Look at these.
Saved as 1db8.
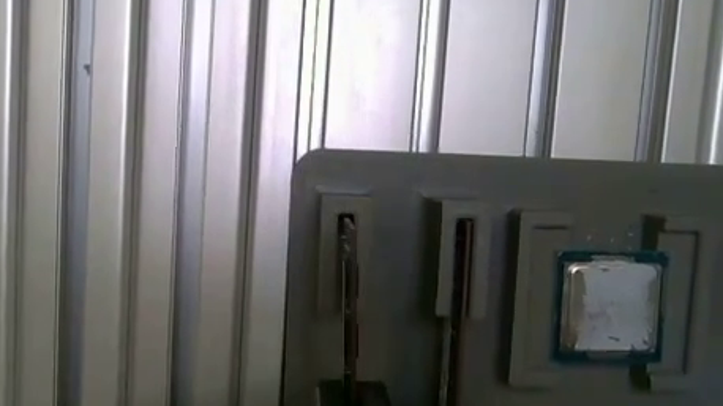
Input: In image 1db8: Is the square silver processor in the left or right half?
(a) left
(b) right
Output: (b) right
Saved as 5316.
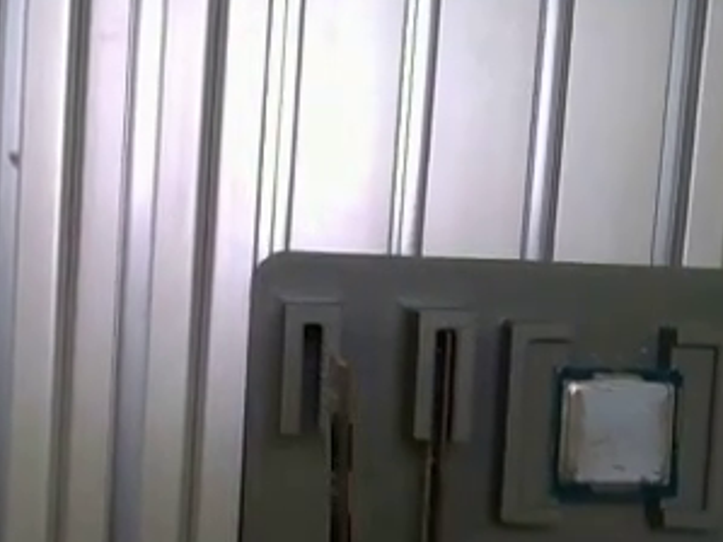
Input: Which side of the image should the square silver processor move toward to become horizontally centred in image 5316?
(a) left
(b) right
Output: (a) left
